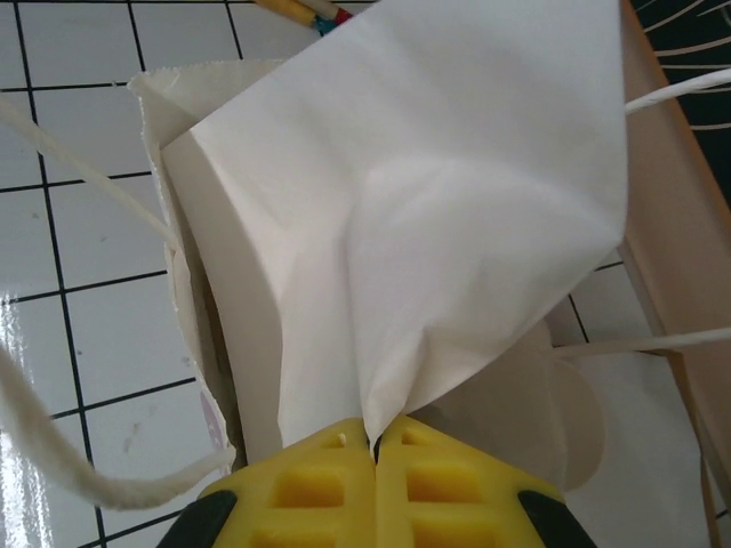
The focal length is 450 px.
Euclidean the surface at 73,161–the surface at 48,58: 11.5cm
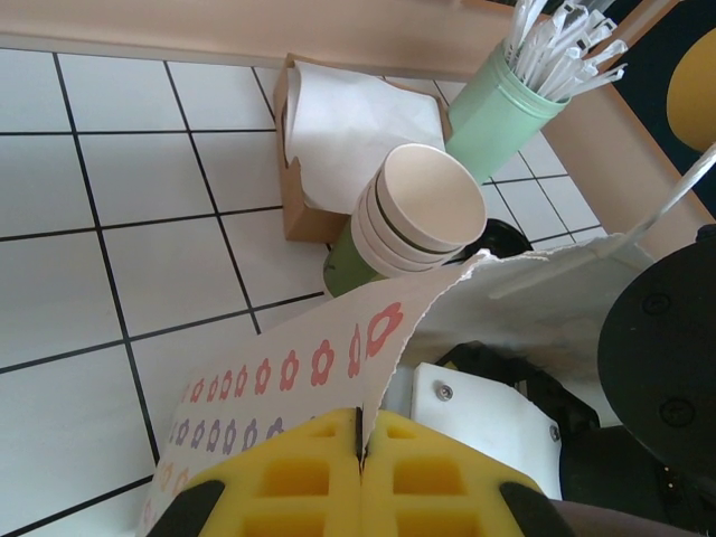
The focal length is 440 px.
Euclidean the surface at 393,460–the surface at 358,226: 27.4cm
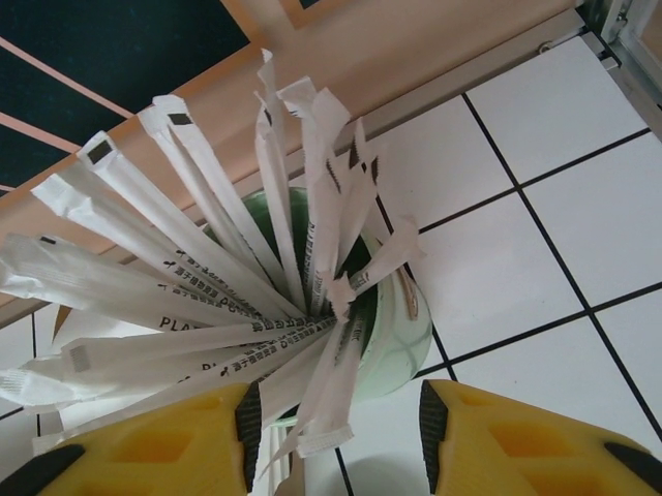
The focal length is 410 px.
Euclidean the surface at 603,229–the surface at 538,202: 4.6cm
